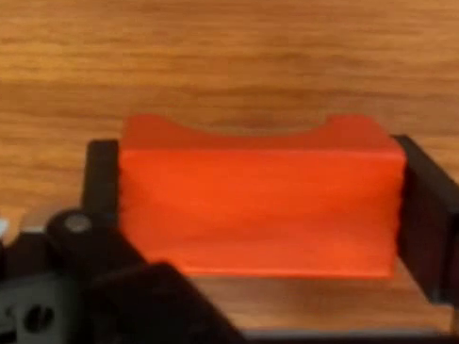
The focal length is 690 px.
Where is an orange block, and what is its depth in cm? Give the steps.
Position in the image: (270, 204)
Opposite edges: (262, 137), (262, 275)
Size in the image = 275 - 137 = 138 px
Actual size ≈ 3.1 cm
Distance from the camera = focal length * actual size / size in the image = 690 * 3.1 / 138 = 15.5 cm
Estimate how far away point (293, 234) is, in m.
0.151
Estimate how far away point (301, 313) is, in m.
0.221
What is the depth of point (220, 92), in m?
0.205
